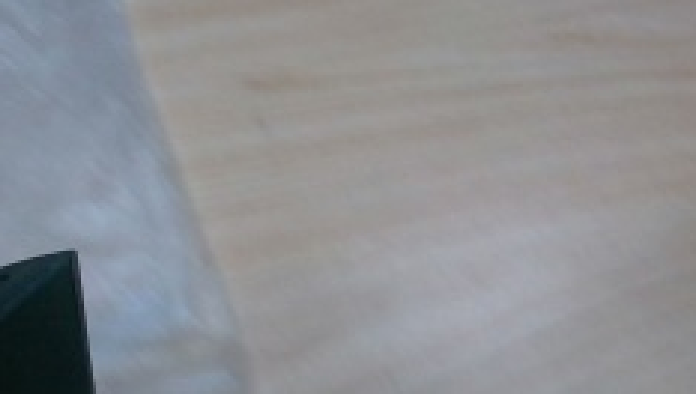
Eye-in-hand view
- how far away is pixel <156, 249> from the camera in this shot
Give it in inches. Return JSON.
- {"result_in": 6.5}
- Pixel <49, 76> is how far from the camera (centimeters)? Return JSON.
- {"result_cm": 19.9}
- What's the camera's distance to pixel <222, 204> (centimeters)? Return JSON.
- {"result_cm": 17.7}
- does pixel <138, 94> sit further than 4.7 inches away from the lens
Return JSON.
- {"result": true}
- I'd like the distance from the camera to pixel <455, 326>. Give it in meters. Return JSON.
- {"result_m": 0.163}
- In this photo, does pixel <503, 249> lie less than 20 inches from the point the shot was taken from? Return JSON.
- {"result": true}
